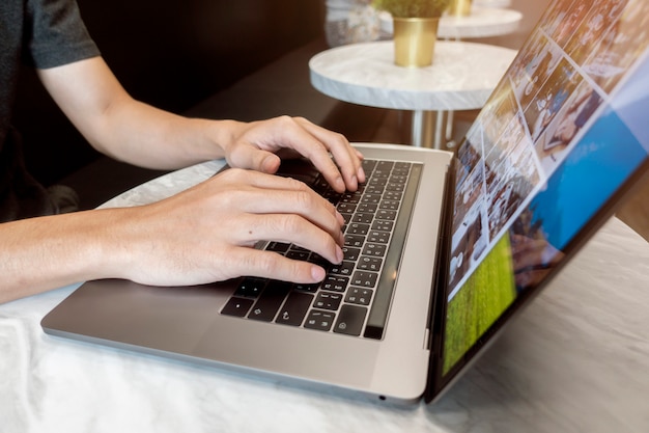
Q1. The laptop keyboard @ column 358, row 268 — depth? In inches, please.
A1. about 31.3 inches

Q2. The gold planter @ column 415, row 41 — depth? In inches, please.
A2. about 64.3 inches

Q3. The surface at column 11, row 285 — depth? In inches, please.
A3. about 30.9 inches

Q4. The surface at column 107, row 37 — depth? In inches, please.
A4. about 70.8 inches

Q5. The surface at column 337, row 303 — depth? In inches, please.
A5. about 29.0 inches

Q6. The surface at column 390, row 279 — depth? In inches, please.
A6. about 30.4 inches

